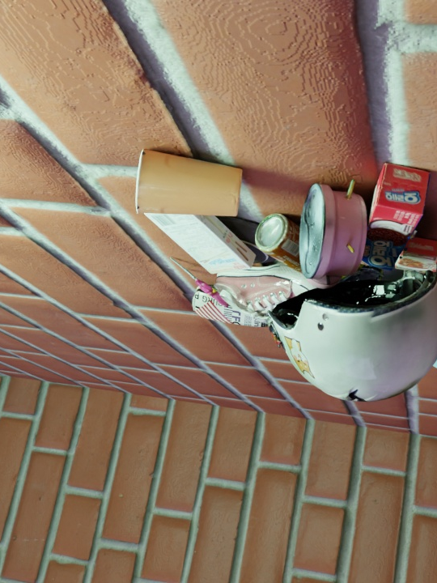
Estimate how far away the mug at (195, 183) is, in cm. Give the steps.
Edge pixels: (136, 180), (240, 191)
Real size parallel to the image plane: about 12.8 cm
Apparent size = sqrt((240 - 136)^2 + (191 - 180)^2) = 105 px
Focal length: about 740 px
Distance from the camera = focal length * real size / apparent size = 740 * 12.8 / 105 = 90.2 cm
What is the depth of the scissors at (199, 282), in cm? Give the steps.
Edge pixels: (170, 258), (230, 306)
Real size parallel to the image plane: about 13.4 cm
Apparent size = sqrt((230 - 170)^2 + (306 - 258)^2) = 77 px
Distance from the camera = focal length * real size / apparent size = 740 * 13.4 / 77 = 128.8 cm
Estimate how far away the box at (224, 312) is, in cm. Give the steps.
Edge pixels: (191, 305), (267, 317)
Real size parallel to the image plane: about 14.7 cm
Apparent size = sqrt((267 - 191)^2 + (317 - 305)^2) = 77 px
Distance from the camera = focal length * real size / apparent size = 740 * 14.7 / 77 = 141.3 cm
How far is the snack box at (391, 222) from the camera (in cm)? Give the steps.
Edge pixels: (405, 165), (385, 269)
Real size parallel to the image plane: about 13.1 cm
Apparent size = sqrt((405 - 385)^2 + (269 - 165)^2) = 106 px
Distance from the camera = focal length * real size / apparent size = 740 * 13.1 / 106 = 91.5 cm
